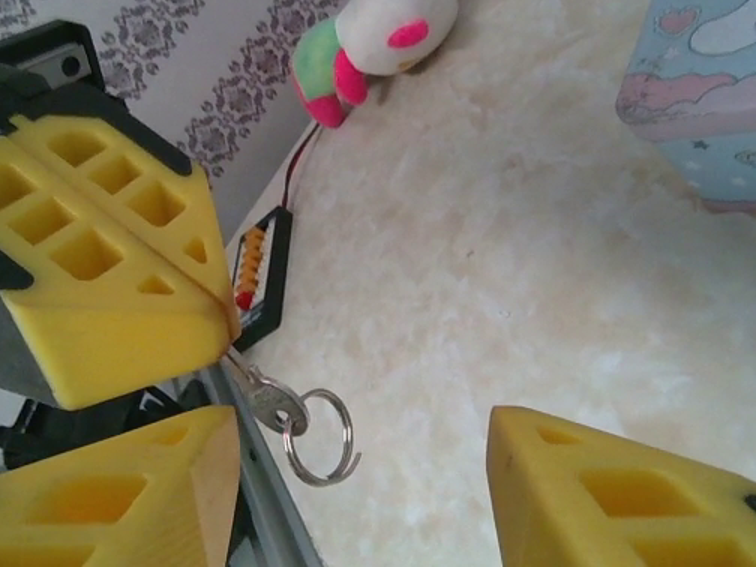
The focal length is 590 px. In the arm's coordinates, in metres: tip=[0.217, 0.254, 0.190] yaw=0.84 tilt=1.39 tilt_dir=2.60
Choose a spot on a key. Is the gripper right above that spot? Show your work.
Key: at (273, 405)
Spot straight below the gripper: below the image
Offset right in the image ≈ -0.034 m
Offset up in the image ≈ 0.023 m
Image right, in the arm's axes = (cos(yaw), sin(yaw)) = (cos(0.84), sin(0.84)) = (0.667, 0.745)
Image up, in the arm's axes = (-sin(yaw), cos(yaw)) = (-0.745, 0.667)
Move = offset right × image right + offset up × image up = -0.034 × (0.667, 0.745) + 0.023 × (-0.745, 0.667) = (-0.040, -0.010) m
Target = tip + move = (0.217, 0.254) + (-0.040, -0.010) = (0.177, 0.244) m
Distance to move = √((-0.040)² + (-0.010)²) = 0.041 m
Lined up (within 0.02 m)? 0.041 ≥ 0.02, so no
